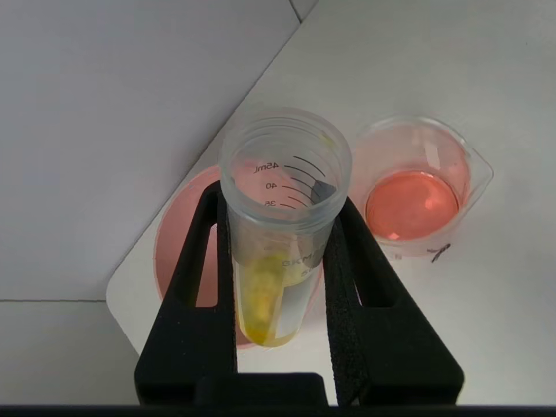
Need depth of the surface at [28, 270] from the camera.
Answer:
The surface at [28, 270] is at a depth of 13.1 in.
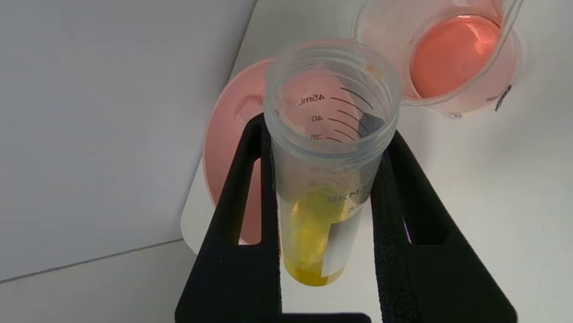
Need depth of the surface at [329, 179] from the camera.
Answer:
The surface at [329, 179] is at a depth of 4.1 in.
